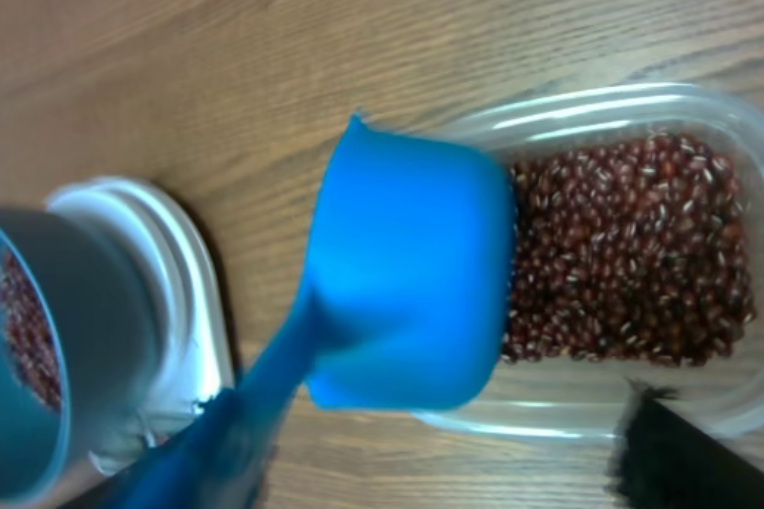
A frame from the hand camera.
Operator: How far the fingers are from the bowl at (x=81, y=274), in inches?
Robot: 9.5 inches.
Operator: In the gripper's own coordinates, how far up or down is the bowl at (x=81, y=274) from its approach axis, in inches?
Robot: 1.8 inches down.
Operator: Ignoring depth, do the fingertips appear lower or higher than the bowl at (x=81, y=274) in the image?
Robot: Lower.
